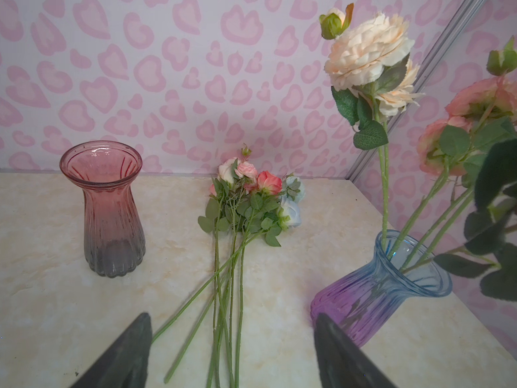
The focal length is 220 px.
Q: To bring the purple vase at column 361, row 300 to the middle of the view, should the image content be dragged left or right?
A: Left
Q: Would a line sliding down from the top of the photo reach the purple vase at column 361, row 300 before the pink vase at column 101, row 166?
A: No
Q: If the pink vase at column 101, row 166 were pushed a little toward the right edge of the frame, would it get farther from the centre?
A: No
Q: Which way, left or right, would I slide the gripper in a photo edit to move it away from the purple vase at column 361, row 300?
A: Left
